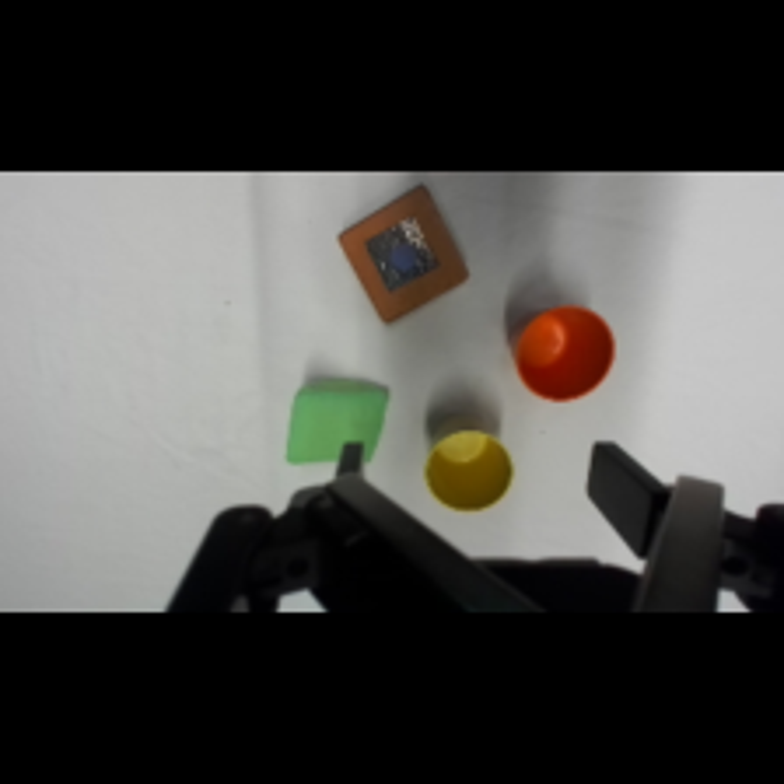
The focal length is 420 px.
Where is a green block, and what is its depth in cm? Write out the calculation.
Position in the image: (323, 414)
Endpoints: (292, 423), (383, 423)
Size in pixels = 383 − 292 = 91 px
Real size ≈ 9.3 cm
Depth = focal length × real size ÷ size in pixels = 420 × 9.3 ÷ 91 = 42.9 cm
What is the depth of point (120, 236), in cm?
42.2
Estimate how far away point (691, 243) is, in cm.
39.9
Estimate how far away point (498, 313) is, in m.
0.42
